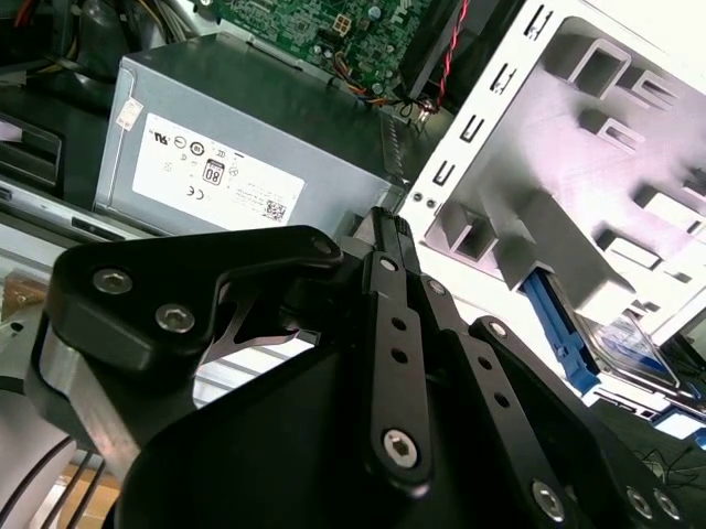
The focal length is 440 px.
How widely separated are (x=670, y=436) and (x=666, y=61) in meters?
2.072

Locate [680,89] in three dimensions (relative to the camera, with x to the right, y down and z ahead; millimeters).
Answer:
(234, -123, 308)

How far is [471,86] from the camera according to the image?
0.574ft

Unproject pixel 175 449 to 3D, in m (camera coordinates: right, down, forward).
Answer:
(-0.023, 0.025, 0.058)

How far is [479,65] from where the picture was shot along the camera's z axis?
6.98 inches

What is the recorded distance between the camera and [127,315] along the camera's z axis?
2.75 inches

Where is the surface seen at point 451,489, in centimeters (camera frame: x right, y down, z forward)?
(1.6, 3.6, 6.9)

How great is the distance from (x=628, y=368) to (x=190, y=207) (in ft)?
0.972

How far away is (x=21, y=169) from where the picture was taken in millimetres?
213

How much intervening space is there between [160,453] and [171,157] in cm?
18.0

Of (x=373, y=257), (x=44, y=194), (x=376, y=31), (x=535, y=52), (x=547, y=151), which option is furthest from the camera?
(x=547, y=151)

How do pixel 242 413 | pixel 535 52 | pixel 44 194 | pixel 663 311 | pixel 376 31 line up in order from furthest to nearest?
1. pixel 663 311
2. pixel 376 31
3. pixel 44 194
4. pixel 535 52
5. pixel 242 413

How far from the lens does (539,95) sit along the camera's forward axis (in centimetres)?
33.1

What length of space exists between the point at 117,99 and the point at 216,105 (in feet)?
0.147

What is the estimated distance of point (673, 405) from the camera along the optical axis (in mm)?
290

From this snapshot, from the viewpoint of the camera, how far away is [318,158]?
0.206m

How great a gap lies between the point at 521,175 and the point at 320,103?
0.188 metres

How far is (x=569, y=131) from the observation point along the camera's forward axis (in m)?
0.344

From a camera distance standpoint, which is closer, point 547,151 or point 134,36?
point 134,36

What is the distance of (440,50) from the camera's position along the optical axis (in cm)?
17.7

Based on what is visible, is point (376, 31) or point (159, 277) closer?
point (159, 277)

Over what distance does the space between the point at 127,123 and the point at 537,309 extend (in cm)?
31.1

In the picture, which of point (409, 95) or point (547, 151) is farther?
point (547, 151)
